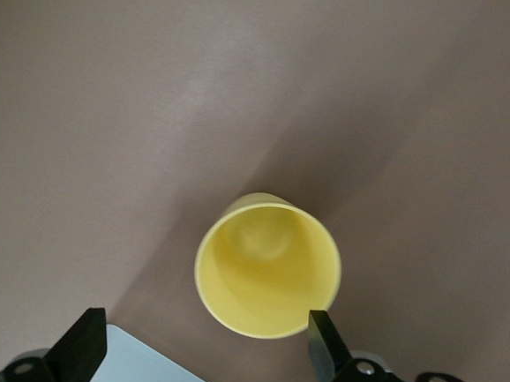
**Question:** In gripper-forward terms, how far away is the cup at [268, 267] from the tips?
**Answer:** around 0.094 meters

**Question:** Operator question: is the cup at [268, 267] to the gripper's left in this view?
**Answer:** no

